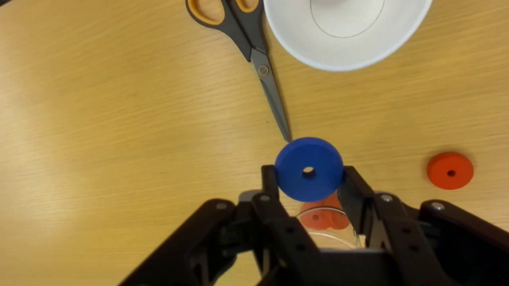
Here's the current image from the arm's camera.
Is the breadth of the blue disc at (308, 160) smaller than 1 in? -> no
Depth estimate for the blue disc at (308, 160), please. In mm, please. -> 152 mm from the camera.
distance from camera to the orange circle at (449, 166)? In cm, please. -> Looks like 27.2 cm.
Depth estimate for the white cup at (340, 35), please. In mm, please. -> Around 260 mm.
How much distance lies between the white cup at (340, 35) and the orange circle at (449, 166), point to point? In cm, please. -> 15.9 cm
